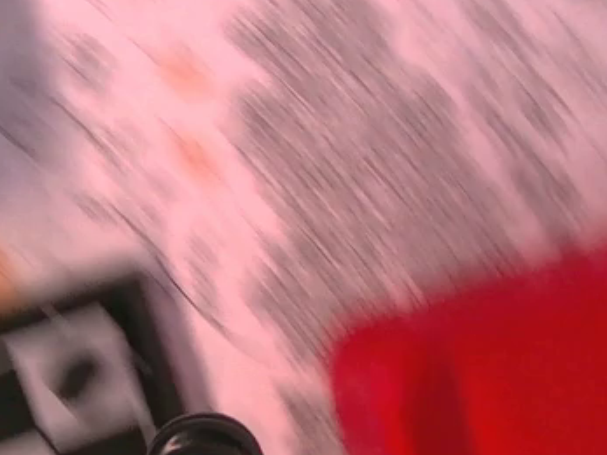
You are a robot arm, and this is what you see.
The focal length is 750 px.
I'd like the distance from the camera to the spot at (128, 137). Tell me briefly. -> Maybe 25.0 cm.
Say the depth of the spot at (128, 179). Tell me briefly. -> 25.1 cm or so.
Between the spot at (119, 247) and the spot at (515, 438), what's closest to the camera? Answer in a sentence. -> It looks like the spot at (119, 247) is nearer.
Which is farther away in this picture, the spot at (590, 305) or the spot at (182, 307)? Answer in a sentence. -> It would be the spot at (590, 305).
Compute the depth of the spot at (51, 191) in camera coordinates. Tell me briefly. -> 24.3 cm or so.
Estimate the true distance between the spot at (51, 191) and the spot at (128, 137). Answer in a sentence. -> I'd say 3.2 cm.
